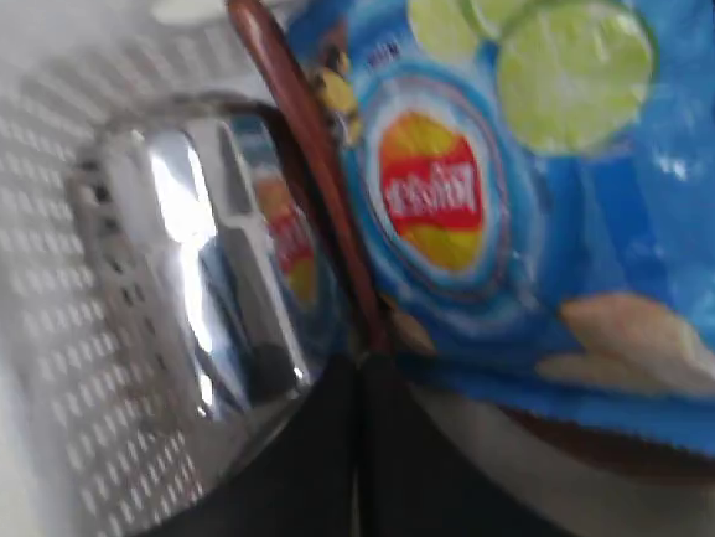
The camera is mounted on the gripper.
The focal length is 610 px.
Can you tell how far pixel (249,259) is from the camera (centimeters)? 14.1cm.
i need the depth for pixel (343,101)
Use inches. 5.4in.
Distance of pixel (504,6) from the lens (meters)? 0.110m.
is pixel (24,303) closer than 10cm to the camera No.
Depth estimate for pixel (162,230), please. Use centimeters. 13.9cm.
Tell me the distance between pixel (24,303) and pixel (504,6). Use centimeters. 17.5cm.
